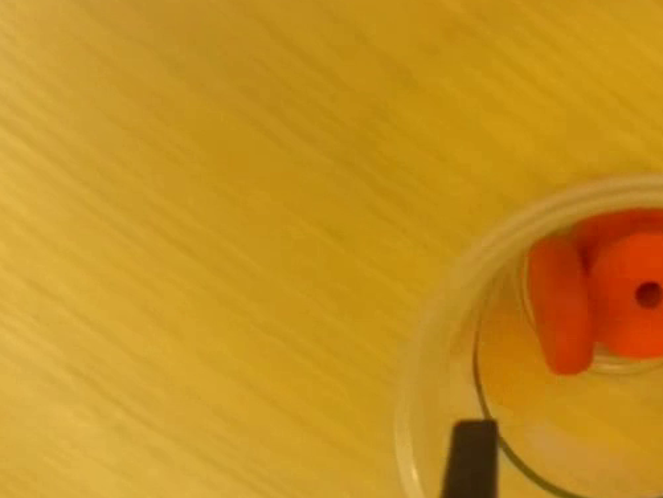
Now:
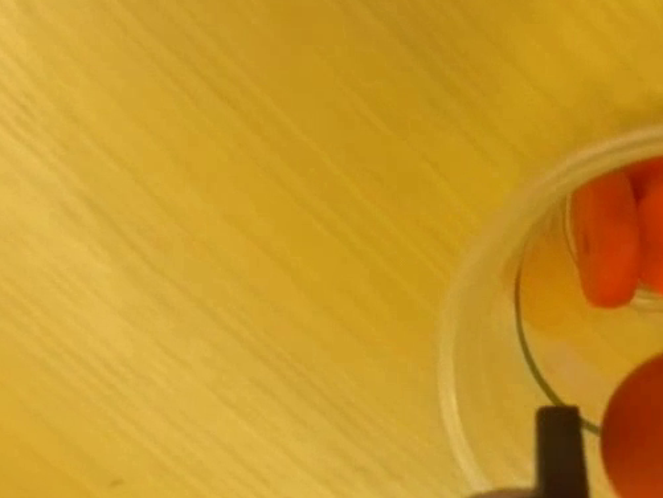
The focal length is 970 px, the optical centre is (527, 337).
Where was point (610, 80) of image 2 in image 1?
[541, 161]
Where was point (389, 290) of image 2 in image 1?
[368, 400]
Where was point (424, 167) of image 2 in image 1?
[379, 275]
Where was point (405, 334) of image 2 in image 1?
[391, 440]
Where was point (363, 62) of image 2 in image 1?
[304, 187]
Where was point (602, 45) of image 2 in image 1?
[527, 130]
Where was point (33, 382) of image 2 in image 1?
out of view
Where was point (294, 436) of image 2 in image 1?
out of view
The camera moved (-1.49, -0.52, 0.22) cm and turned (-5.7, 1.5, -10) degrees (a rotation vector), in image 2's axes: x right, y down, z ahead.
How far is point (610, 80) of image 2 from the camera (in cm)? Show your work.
Same point in image 1: (541, 161)
Lens distortion: small
With the camera's turn undone = (541, 161) rotated by (5.7, -1.5, 10) degrees = (555, 63)
Parallax in x = 555 - 610 = -55 px
Pixels from centre = 555 - 527 = 28 px
Depth = (focal length * move right - pixels from centre * move ahead) / parallax = (970 * (-1.49) - 28 * 0.22) / (-55) = (-1445.3 - 6.16) / (-55) = -1451.46 / (-55) = 26.4 cm
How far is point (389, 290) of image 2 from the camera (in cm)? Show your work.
Same point in image 1: (368, 400)
Lens distortion: small
With the camera's turn undone = (368, 400) rotated by (5.7, -1.5, 10) degrees = (342, 273)
Parallax in x = 342 - 389 = -47 px
Pixels from centre = 342 - 527 = -185 px
Depth = (focal length * move right - pixels from centre * move ahead) / parallax = (970 * (-1.49) - (-185) * 0.22) / (-47) = (-1445.3 - (-40.7)) / (-47) = -1404.6 / (-47) = 29.9 cm
